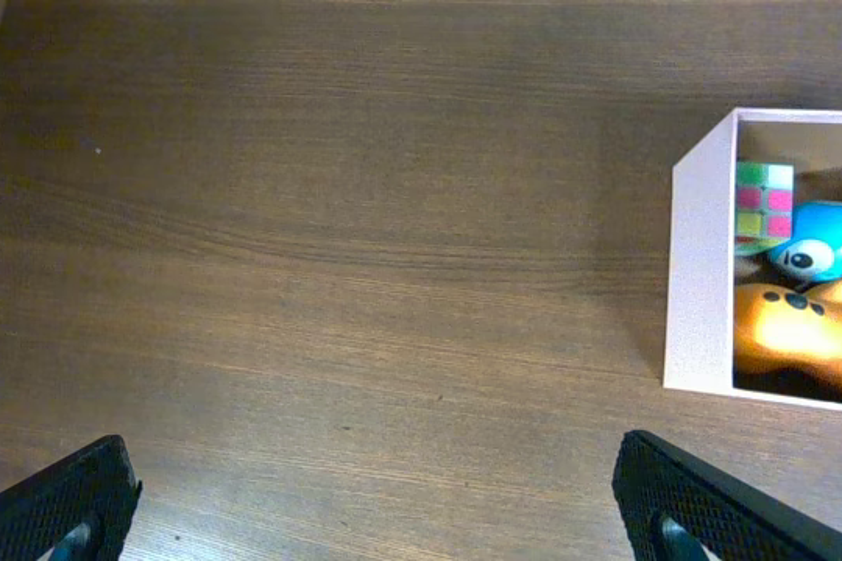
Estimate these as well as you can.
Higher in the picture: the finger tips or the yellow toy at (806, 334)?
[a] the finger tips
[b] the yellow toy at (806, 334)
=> b
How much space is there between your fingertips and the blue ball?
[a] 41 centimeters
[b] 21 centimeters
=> a
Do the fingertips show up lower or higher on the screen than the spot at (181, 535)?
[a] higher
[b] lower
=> a
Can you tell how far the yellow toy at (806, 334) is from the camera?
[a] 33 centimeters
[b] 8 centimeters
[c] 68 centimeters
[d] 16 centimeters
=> a
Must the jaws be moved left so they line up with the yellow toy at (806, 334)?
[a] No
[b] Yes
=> a
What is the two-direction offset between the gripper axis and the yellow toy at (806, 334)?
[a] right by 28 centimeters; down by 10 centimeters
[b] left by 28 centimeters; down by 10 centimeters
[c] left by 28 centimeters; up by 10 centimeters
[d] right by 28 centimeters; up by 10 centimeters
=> a
